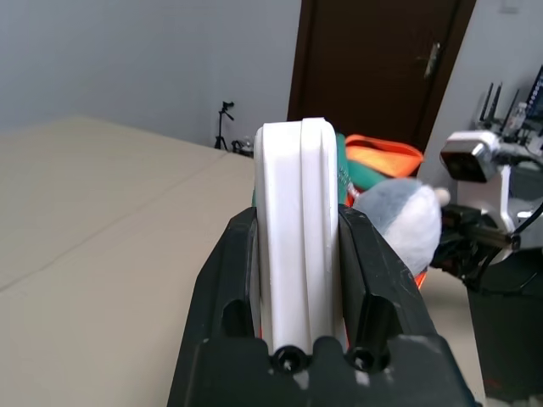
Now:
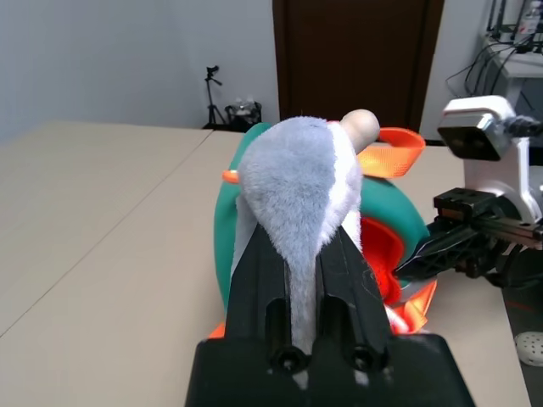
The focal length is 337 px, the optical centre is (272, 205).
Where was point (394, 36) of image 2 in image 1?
[399, 107]
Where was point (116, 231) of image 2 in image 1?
[133, 216]
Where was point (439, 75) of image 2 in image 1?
[434, 149]
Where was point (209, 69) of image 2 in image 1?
[224, 104]
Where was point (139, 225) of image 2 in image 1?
[155, 216]
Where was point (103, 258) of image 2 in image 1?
[119, 236]
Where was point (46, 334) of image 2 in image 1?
[60, 288]
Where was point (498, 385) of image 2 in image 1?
hidden
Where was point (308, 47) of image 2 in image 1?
[320, 102]
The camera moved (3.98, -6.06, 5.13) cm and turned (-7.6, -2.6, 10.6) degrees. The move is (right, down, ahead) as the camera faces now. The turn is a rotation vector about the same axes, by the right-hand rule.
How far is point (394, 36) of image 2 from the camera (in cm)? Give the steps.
In image 1: (399, 107)
Lens distortion: small
Without the rotation = (399, 107) rotated by (7.6, 2.6, -10.6) degrees = (398, 29)
Shift in y = 29 - 36 = -7 px, too small to triangulate
Estimated depth ≈ 195.1 cm
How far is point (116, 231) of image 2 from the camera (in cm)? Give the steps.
In image 1: (133, 216)
Lens distortion: small
Without the rotation = (133, 216) rotated by (7.6, 2.6, -10.6) degrees = (151, 195)
Shift in y = 195 - 231 = -36 px
Pixels from centre = 195 - 205 = -10 px
Depth = (focal length · move down - pixels from centre · move ahead) / shift = (337 · (-6.06) - (-10) · 5.13) / (-36) = (-2042.22 - (-51.3)) / (-36) = -1990.92 / (-36) = 55.3 cm
